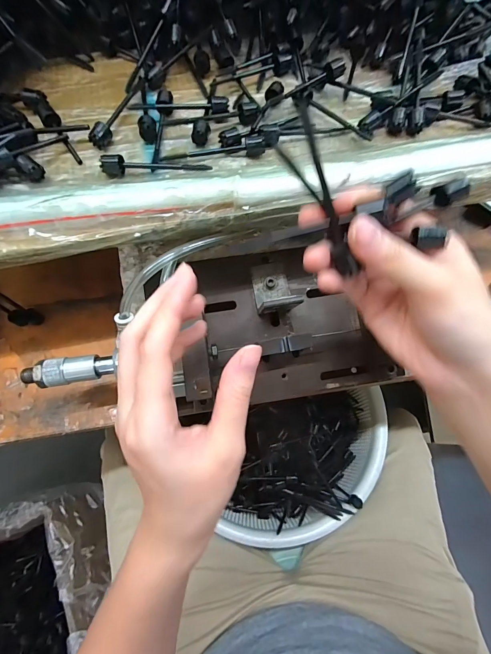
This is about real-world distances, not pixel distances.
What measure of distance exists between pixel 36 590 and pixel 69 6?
0.900 metres

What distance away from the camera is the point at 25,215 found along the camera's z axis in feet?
0.758

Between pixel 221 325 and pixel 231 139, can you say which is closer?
pixel 231 139

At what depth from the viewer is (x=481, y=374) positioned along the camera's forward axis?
0.578 feet

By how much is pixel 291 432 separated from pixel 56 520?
0.404 metres

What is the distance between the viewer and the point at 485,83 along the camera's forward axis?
0.962 feet

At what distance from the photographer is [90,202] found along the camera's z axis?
0.765ft

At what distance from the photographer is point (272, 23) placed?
32.5cm

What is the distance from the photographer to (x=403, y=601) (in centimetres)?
37.2

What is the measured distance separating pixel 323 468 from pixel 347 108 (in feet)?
1.482

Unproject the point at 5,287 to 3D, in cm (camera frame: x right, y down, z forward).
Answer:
(-27.3, -4.5, 36.5)

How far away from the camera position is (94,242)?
0.241 metres

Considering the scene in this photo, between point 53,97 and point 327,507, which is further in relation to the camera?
point 327,507

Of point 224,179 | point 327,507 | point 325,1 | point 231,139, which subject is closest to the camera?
point 224,179

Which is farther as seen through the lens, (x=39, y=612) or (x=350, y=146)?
(x=39, y=612)

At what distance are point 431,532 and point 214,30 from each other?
64.2 centimetres

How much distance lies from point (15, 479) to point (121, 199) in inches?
42.84

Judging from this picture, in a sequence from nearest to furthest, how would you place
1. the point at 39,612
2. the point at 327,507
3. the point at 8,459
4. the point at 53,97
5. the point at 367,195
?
the point at 367,195
the point at 53,97
the point at 327,507
the point at 39,612
the point at 8,459

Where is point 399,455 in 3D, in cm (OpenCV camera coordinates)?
(23.3, 19.4, 48.4)

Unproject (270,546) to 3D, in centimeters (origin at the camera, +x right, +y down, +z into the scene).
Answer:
(3.4, 29.7, 43.4)

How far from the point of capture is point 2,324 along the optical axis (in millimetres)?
353

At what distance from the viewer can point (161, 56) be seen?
314 mm

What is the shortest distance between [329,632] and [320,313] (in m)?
0.307
